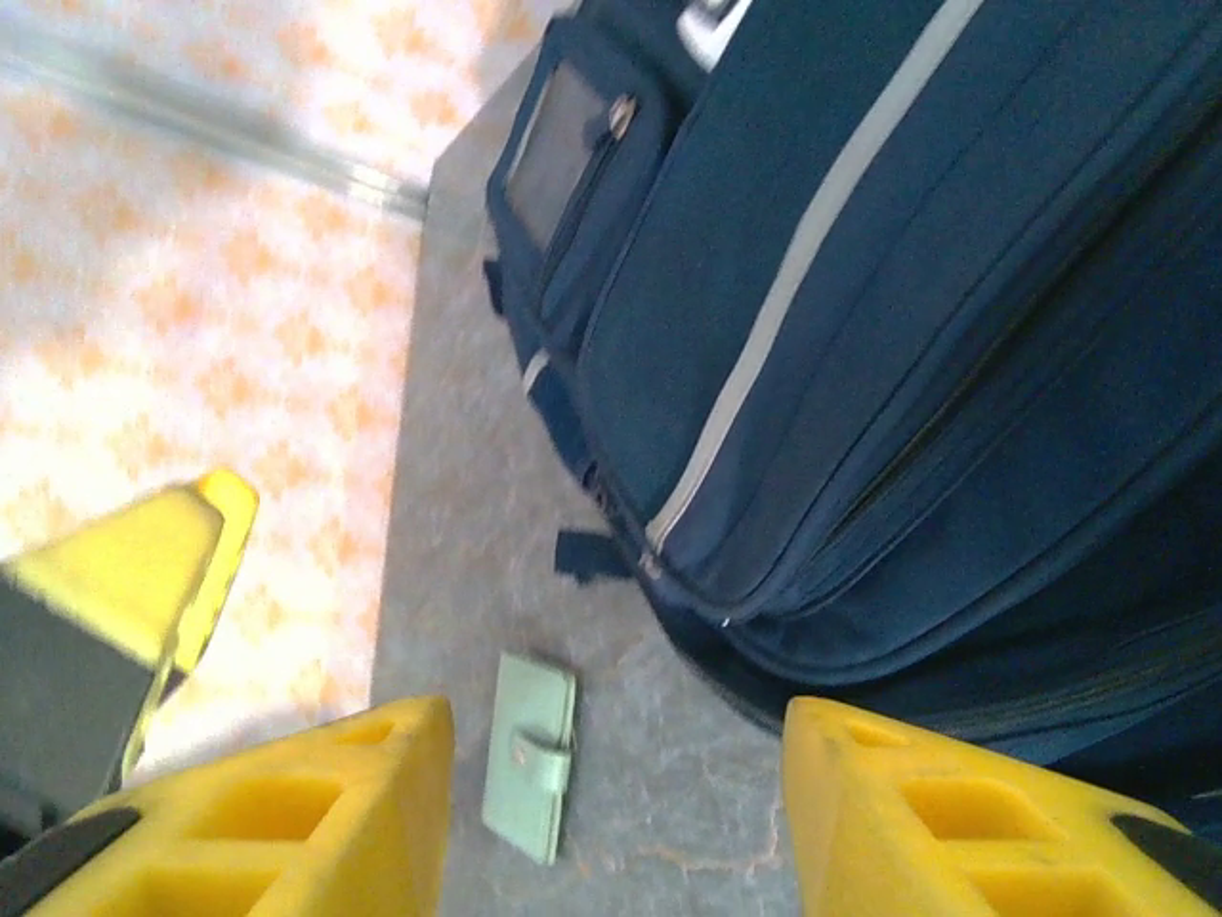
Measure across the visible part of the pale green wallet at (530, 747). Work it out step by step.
Actual size ≈ 10.8 cm
Edges: (518, 848), (541, 660)
Apparent size = √((541 - 518)² + (848 - 660)²) = 189 px
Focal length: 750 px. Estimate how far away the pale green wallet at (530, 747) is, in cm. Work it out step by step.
Distance = focal length × actual size / apparent size = 750 × 10.8 / 189 = 42.9 cm
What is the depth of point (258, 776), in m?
0.07
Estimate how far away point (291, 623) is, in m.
0.73
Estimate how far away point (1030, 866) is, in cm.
5.8
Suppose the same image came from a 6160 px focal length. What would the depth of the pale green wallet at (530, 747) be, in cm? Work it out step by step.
Distance = focal length × actual size / apparent size = 6160 × 10.8 / 189 = 352.0 cm
